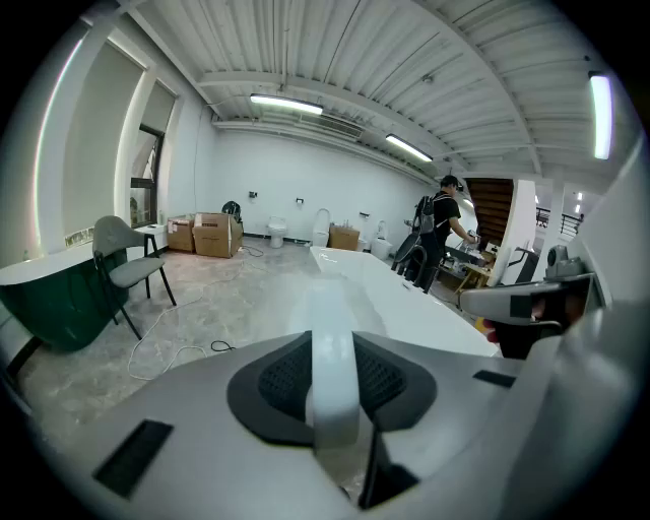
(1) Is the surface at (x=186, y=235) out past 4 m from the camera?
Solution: nope
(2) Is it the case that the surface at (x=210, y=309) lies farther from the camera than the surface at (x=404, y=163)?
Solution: nope
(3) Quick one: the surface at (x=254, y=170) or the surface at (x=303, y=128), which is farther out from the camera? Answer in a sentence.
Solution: I think the surface at (x=254, y=170).
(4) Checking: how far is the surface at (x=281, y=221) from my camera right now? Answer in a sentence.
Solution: The surface at (x=281, y=221) sits about 3.25 m away.
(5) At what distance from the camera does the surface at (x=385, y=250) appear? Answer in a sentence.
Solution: I'd estimate 3.91 m.
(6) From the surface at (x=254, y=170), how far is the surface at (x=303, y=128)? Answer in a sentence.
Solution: That's roughly 1.41 m.
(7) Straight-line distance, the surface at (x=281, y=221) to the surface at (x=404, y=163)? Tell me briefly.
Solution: Looks like 3.54 m.
